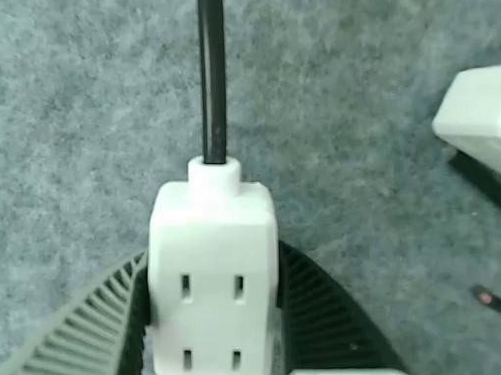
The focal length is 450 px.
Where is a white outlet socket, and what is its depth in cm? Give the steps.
Location: (213, 229)
Edge pixels: (148, 270), (277, 270)
Size in the image = 277 - 148 = 129 px
True size ~ 3.0 cm
Depth = focal length * true size / size in the image = 450 * 3.0 / 129 = 10.5 cm
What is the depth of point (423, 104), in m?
0.142
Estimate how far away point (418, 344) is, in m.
0.149
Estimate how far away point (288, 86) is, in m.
0.138
